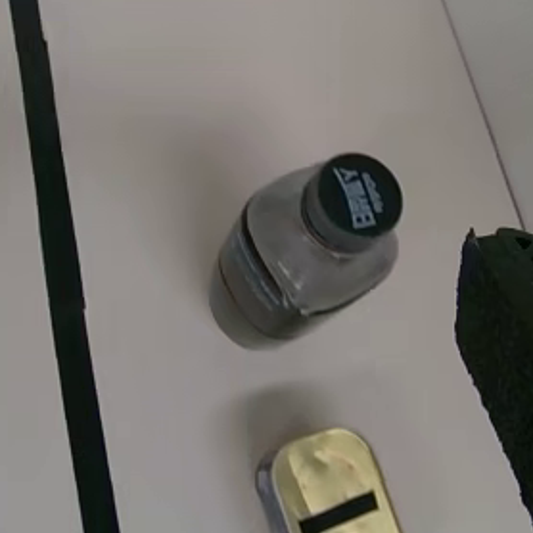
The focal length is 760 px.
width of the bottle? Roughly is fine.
about 66 mm
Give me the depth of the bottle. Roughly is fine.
about 326 mm
